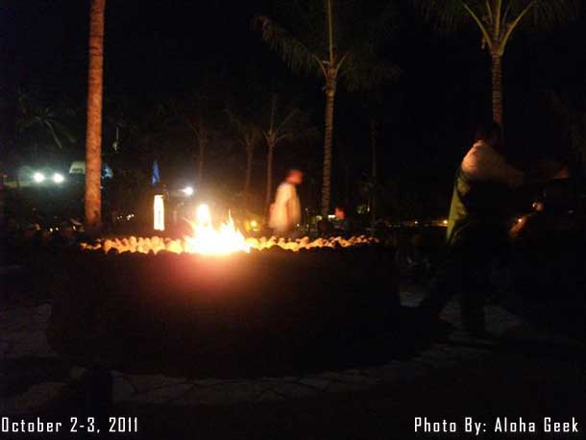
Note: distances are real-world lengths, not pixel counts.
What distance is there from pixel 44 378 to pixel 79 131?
40913 mm

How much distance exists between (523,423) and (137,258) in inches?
126

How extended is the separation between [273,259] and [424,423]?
6.55ft

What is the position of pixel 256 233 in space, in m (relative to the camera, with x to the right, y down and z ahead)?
(-0.66, 0.25, 11.58)

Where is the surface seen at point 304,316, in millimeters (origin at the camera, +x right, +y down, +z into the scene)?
(94, 819, 5465)

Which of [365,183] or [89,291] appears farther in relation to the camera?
[365,183]

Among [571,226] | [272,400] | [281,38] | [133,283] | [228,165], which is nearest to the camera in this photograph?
[272,400]

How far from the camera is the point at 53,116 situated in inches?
1548

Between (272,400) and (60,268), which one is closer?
(272,400)

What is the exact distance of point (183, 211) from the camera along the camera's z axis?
2205cm

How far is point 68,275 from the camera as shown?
5.74 m

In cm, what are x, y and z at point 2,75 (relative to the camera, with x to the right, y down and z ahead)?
(-1493, -743, 3309)

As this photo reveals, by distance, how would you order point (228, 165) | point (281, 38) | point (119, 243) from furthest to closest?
point (228, 165), point (281, 38), point (119, 243)

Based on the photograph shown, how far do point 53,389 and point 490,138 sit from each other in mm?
4386

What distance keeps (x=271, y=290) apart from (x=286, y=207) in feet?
14.5

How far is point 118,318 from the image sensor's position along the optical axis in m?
5.37

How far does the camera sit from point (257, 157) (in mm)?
52906

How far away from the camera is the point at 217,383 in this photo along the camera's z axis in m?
4.77

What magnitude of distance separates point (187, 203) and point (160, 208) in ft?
41.2

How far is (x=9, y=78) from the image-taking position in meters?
35.4

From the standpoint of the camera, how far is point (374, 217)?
3319cm

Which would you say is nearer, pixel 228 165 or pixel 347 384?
pixel 347 384

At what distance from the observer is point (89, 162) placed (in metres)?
10.8
